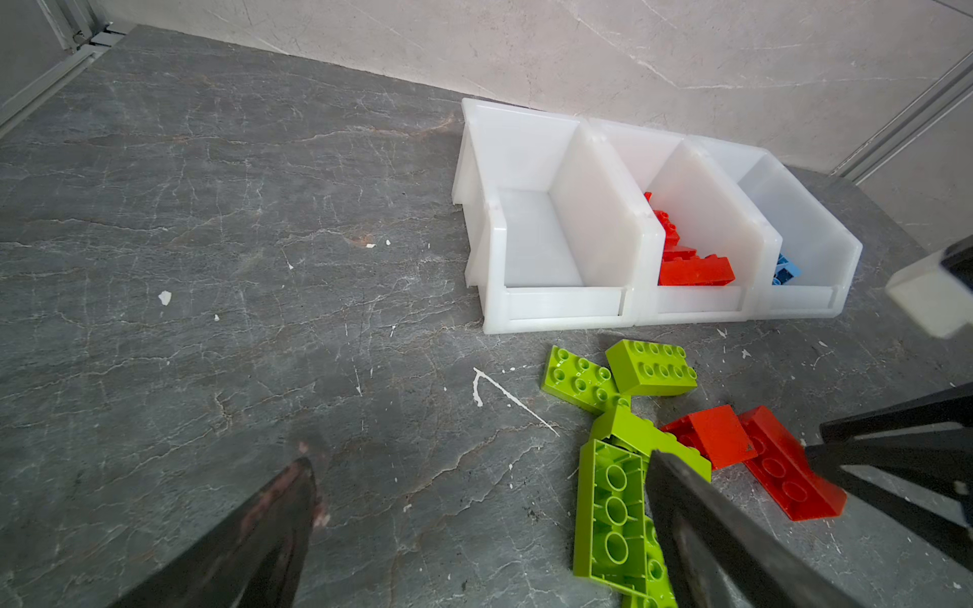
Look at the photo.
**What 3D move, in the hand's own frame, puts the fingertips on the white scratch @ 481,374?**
Left by 1 millimeter, down by 69 millimeters, forward by 125 millimeters.

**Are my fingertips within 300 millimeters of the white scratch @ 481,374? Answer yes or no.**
Yes.

